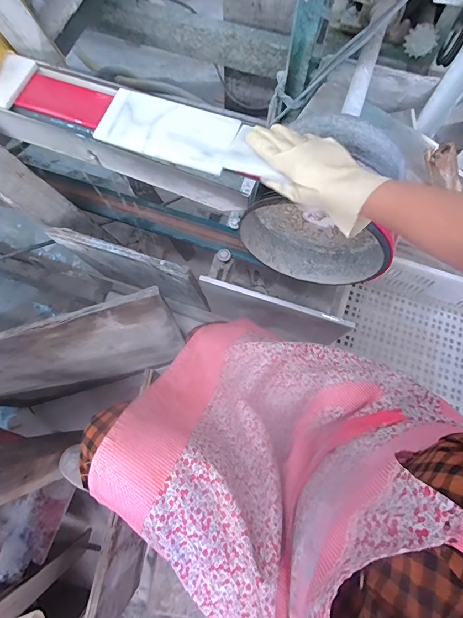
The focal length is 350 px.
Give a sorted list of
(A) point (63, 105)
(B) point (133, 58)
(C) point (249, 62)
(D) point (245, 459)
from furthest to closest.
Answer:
(B) point (133, 58)
(C) point (249, 62)
(A) point (63, 105)
(D) point (245, 459)

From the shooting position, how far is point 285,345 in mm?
498

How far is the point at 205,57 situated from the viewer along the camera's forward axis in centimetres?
107.8

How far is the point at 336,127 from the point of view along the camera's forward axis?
0.557 metres

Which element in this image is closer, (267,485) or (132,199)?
(267,485)

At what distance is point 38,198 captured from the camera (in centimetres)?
66.0

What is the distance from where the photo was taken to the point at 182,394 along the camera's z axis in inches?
19.48

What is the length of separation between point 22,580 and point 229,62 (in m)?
1.432

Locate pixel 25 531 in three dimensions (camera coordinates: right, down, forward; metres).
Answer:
(-0.453, 0.488, 0.763)

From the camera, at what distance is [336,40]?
940mm

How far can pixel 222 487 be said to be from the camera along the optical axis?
36.9 centimetres

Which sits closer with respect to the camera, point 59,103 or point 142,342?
point 59,103

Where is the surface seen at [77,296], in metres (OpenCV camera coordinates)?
(-0.483, -0.039, 1.086)

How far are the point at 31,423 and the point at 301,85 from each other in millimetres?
1292

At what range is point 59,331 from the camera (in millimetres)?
635

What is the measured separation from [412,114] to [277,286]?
643mm

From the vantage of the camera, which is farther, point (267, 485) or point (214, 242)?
point (214, 242)

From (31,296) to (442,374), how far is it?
4.650 feet

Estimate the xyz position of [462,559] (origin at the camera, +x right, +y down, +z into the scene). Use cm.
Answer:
(12.4, 13.4, 18.7)

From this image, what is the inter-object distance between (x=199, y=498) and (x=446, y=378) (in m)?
0.909

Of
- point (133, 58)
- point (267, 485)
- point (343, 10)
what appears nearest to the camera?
point (267, 485)

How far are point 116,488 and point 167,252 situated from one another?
102.5 centimetres

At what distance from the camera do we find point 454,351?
3.344ft
